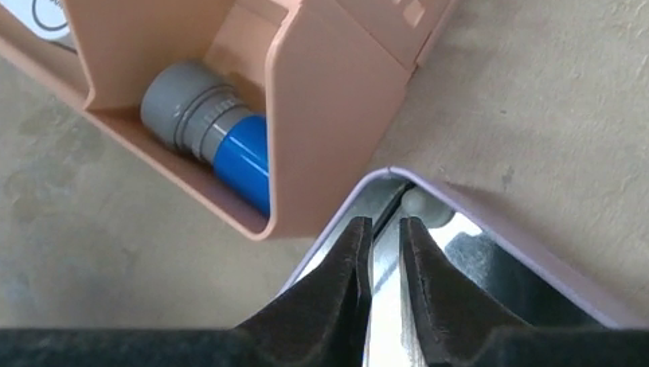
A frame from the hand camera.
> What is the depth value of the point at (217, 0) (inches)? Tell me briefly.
From the lens, the point at (217, 0) is about 8.8 in away.
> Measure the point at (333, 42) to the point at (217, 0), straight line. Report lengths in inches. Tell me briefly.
Between the point at (333, 42) and the point at (217, 0), the distance is 3.8 in.
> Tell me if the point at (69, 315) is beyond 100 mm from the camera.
yep
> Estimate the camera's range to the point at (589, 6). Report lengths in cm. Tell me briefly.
The range from the camera to the point at (589, 6) is 18.3 cm.
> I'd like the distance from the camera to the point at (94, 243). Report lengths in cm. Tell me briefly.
From the lens, the point at (94, 243) is about 25.6 cm away.
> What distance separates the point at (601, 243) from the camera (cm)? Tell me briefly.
The camera is separated from the point at (601, 243) by 17.7 cm.
